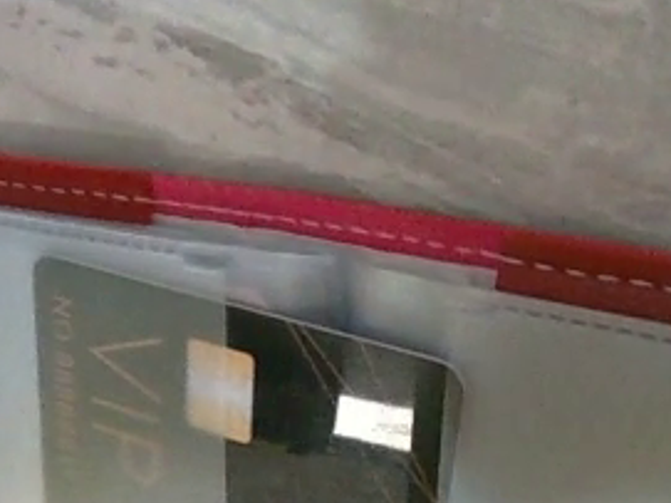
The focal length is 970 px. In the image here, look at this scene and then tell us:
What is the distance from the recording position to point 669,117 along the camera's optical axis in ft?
0.28

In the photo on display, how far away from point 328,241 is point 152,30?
3.1 centimetres

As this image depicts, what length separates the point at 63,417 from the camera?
0.405ft

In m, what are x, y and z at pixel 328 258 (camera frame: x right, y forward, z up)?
(-0.001, 0.103, -0.001)

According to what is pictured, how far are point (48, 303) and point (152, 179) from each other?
0.02m

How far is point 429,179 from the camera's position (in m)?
0.10

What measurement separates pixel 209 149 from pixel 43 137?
25mm

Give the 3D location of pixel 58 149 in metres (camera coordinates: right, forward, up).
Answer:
(-0.034, 0.122, 0.012)

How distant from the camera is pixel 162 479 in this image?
0.12 metres

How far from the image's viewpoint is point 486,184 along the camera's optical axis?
9.6 centimetres

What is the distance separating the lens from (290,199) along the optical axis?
0.11 m

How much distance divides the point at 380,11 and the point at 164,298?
4.0cm

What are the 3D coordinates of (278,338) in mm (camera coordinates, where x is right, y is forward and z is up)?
(-6, 104, -9)

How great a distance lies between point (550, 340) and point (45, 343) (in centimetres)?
6.5

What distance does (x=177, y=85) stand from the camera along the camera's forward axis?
0.11 metres

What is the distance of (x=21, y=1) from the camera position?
0.12 meters

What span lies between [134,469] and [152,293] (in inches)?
0.92

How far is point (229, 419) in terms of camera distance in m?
0.11
